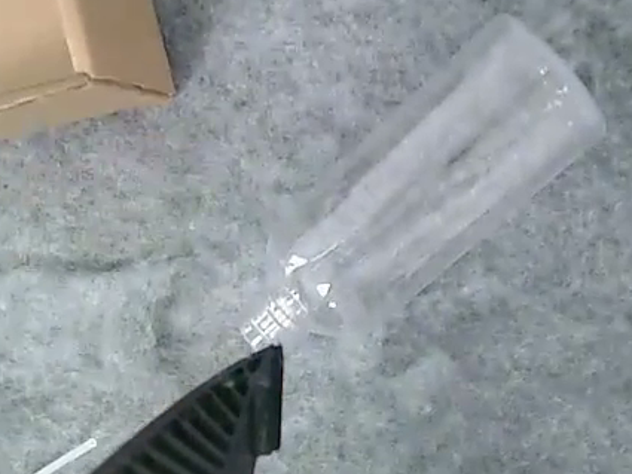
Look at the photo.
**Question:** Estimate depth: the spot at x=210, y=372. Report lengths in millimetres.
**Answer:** approximately 221 millimetres

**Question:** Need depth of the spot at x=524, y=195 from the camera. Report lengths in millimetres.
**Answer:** approximately 202 millimetres

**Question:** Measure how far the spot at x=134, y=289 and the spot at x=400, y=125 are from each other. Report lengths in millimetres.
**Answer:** approximately 101 millimetres

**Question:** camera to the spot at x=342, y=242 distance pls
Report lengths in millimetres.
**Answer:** approximately 210 millimetres

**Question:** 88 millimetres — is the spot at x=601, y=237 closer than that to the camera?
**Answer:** no

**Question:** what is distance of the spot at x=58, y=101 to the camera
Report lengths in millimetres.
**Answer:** approximately 177 millimetres

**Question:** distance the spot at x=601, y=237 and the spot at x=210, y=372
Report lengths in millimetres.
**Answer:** approximately 131 millimetres

